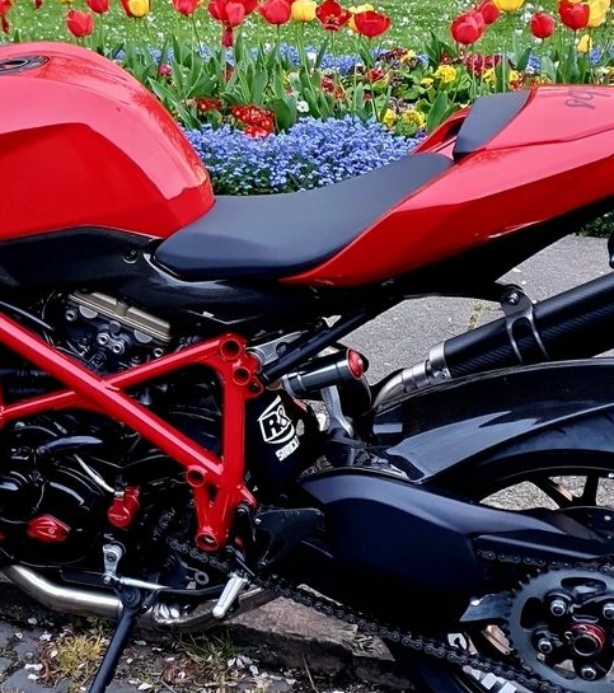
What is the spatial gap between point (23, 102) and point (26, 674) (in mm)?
1305

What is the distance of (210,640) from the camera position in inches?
128

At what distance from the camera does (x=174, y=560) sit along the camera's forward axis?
291 centimetres

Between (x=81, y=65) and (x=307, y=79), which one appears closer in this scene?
(x=81, y=65)

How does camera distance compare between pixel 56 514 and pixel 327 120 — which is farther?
pixel 327 120

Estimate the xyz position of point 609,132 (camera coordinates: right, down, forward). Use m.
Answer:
(0.51, -0.37, 2.40)

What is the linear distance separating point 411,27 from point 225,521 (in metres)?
7.34

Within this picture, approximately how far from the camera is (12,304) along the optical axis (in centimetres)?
280

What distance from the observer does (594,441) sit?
100 inches

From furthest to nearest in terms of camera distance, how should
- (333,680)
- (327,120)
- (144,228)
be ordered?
(327,120) → (333,680) → (144,228)

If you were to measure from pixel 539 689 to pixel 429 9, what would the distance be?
8.53 m

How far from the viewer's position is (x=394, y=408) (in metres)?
2.79

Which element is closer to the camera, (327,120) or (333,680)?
(333,680)

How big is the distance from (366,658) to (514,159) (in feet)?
4.22

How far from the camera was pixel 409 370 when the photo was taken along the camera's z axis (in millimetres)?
2839

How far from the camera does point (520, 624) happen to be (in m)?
2.75

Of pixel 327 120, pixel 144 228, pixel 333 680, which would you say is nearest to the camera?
pixel 144 228

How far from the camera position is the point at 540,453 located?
259cm

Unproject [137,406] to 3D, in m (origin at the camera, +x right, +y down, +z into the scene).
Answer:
(-0.33, 0.12, 2.74)

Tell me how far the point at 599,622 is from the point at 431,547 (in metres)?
0.34

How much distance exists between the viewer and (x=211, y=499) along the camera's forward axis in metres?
2.77

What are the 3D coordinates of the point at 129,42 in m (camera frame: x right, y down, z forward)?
(-0.93, -1.59, 7.15)

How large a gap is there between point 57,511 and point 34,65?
93 cm
